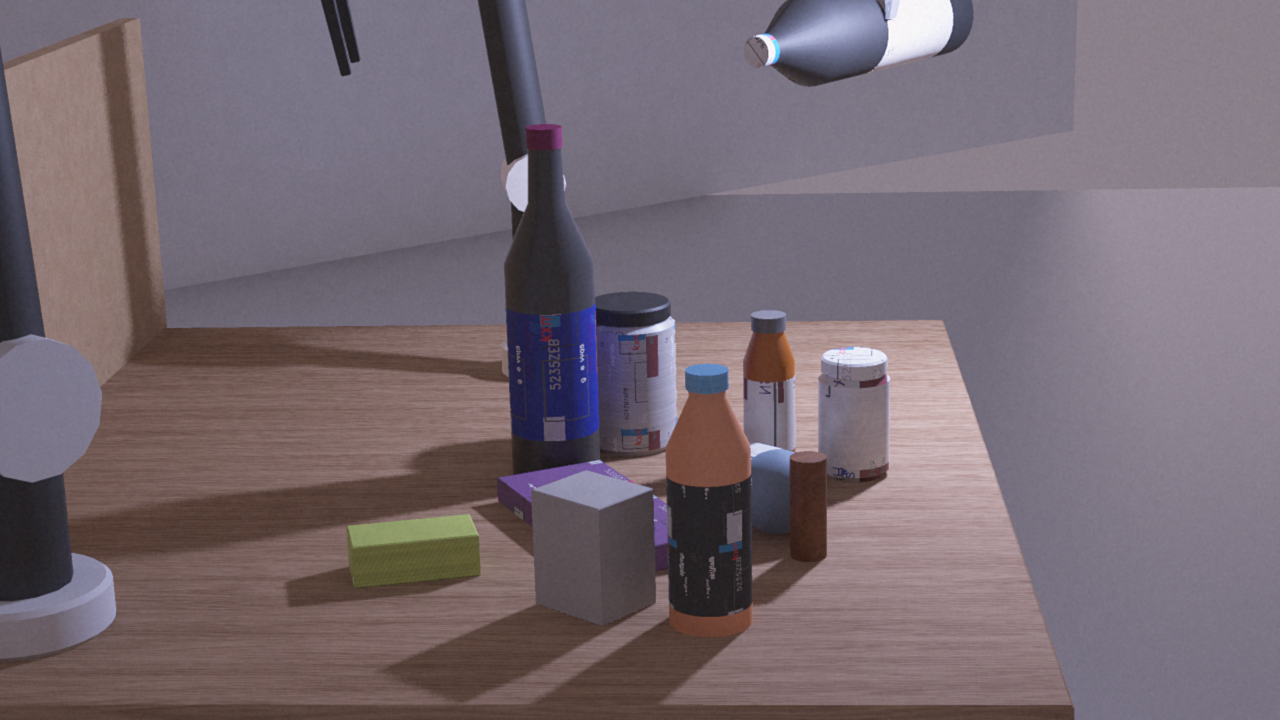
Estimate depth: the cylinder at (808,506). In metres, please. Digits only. 1.57
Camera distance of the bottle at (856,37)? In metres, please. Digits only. 2.00
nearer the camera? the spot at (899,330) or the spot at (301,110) spot at (899,330)
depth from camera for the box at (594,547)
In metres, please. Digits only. 1.46
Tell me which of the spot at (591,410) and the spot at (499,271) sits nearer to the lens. spot at (591,410)
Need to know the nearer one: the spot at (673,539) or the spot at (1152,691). spot at (673,539)
